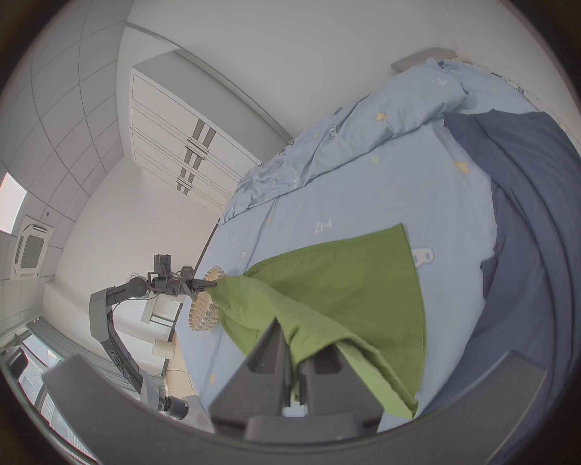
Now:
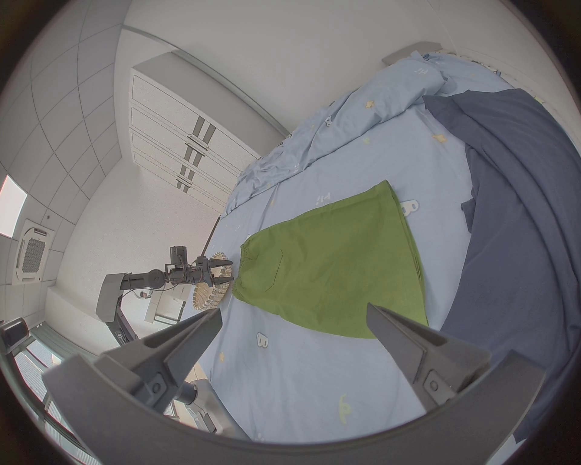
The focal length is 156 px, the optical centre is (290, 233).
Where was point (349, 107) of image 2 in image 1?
[357, 118]
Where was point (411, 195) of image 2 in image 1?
[425, 240]
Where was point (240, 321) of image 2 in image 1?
[231, 347]
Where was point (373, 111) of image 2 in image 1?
[384, 125]
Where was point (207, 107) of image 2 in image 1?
[208, 109]
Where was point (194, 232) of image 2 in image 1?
[193, 235]
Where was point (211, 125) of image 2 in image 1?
[211, 129]
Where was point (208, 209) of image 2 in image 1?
[208, 212]
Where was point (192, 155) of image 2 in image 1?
[192, 158]
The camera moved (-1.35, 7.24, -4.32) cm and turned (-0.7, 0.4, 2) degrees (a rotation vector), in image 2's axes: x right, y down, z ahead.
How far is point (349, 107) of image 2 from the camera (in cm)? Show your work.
Match in image 1: (357, 118)
Lens distortion: too large to triangulate
Depth ≈ 46.2 cm
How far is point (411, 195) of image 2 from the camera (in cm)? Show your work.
Match in image 1: (425, 240)
Lens distortion: too large to triangulate
Depth ≈ 24.5 cm
